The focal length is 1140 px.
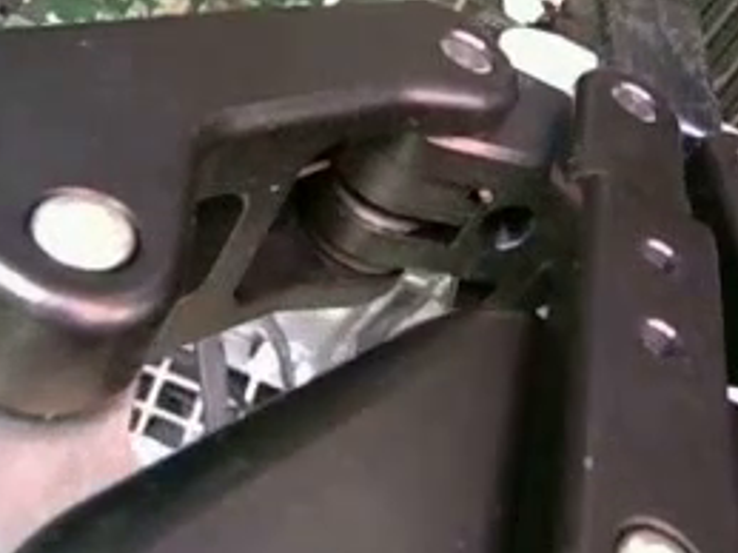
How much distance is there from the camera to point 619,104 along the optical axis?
11.7 centimetres

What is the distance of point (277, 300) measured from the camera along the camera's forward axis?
0.353ft

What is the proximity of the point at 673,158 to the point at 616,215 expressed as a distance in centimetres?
1.9

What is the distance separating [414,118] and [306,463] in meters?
0.043

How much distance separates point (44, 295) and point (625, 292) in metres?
0.041

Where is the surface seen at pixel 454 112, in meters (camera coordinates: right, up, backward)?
(0.008, 0.015, -0.105)

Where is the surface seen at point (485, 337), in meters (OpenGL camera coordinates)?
(0.009, -0.004, -0.086)

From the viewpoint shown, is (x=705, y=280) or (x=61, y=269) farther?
(x=705, y=280)

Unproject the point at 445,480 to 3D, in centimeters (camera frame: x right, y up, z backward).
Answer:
(0.5, -1.3, -7.3)

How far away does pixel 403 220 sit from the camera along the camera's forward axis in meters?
0.111

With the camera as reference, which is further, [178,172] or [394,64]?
[394,64]

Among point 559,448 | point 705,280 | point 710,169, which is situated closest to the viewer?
point 559,448

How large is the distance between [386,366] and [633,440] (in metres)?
0.018

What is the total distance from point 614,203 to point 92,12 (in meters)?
0.209

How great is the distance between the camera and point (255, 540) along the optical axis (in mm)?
65

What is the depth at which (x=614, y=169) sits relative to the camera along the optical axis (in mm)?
101

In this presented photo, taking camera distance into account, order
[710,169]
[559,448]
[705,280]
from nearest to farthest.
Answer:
[559,448] < [705,280] < [710,169]

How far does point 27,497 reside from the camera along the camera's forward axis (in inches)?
2.83

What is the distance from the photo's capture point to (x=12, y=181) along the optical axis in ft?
0.243

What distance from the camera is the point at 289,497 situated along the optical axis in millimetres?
68

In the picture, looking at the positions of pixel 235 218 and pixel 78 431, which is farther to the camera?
pixel 235 218

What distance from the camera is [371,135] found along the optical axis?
0.104m
